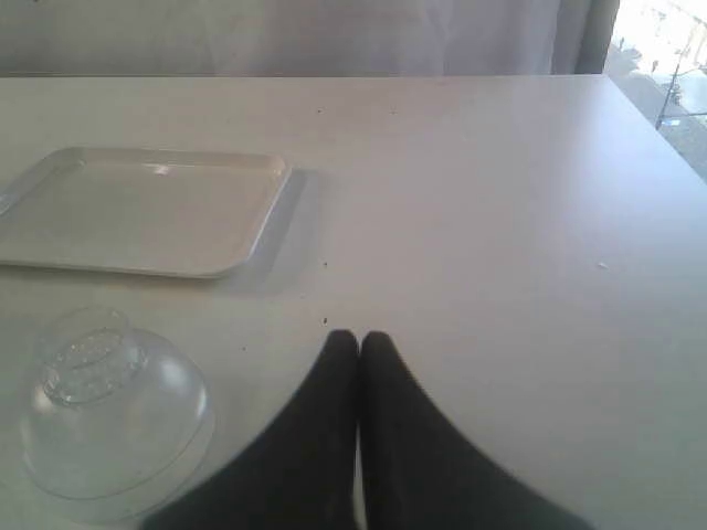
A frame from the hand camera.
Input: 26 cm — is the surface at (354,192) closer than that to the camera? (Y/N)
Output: N.
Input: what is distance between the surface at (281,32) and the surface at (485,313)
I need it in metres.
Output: Just about 0.489 m.
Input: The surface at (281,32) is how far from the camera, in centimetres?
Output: Looks like 68.5 cm.
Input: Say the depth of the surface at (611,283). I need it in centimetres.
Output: It's about 36.4 cm away.
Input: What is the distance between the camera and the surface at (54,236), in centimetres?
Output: Depth: 42.7 cm.
